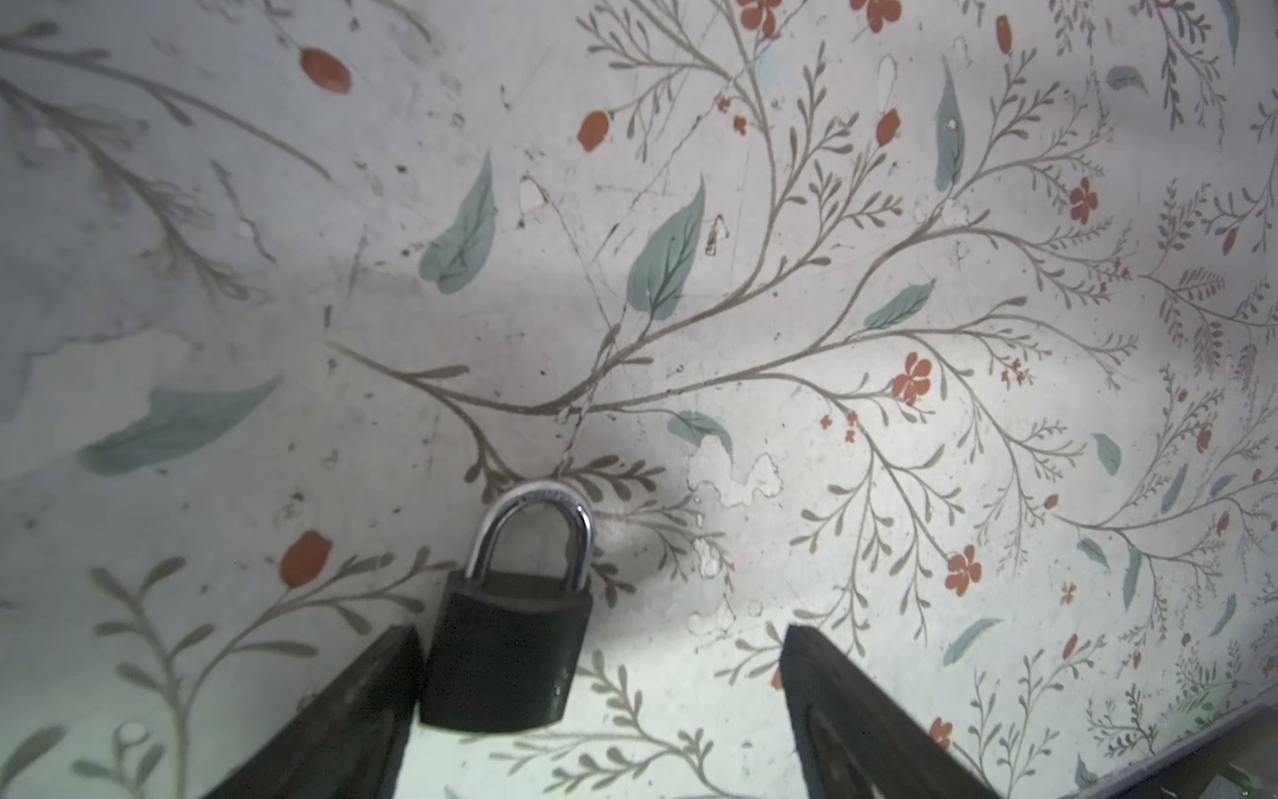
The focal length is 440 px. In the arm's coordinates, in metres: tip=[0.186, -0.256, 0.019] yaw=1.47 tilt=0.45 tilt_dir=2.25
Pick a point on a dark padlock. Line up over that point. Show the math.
Dark padlock: at (512, 620)
Going straight down, the gripper lands at: (590, 638)
Offset right in the picture ≈ -0.017 m
Offset up in the picture ≈ 0.010 m
Picture right, in the arm's axes = (cos(yaw), sin(yaw)) = (cos(1.47), sin(1.47)) = (0.101, 0.995)
Picture up, in the arm's axes = (-sin(yaw), cos(yaw)) = (-0.995, 0.101)
Move = offset right × picture right + offset up × picture up = -0.017 × (0.101, 0.995) + 0.010 × (-0.995, 0.101) = (-0.012, -0.016) m
New position = tip + move = (0.186, -0.256) + (-0.012, -0.016) = (0.174, -0.272) m
Distance to move = √((-0.012)² + (-0.016)²) = 0.02000 m
Lined up to begin with (within 0.02 m)? 0.02000 ≥ 0.02, so no
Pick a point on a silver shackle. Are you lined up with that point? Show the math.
Silver shackle: at (548, 492)
Going straight down, the gripper lands at: (590, 638)
Offset right in the picture ≈ -0.007 m
Offset up in the picture ≈ 0.029 m
Picture right, in the arm's axes = (cos(yaw), sin(yaw)) = (cos(1.47), sin(1.47)) = (0.101, 0.995)
Picture up, in the arm's axes = (-sin(yaw), cos(yaw)) = (-0.995, 0.101)
Move = offset right × picture right + offset up × picture up = -0.007 × (0.101, 0.995) + 0.029 × (-0.995, 0.101) = (-0.030, -0.004) m
New position = tip + move = (0.186, -0.256) + (-0.030, -0.004) = (0.156, -0.260) m
Distance to move = √((-0.030)² + (-0.004)²) = 0.030 m
Lined up (within 0.02 m)? 0.030 ≥ 0.02, so no
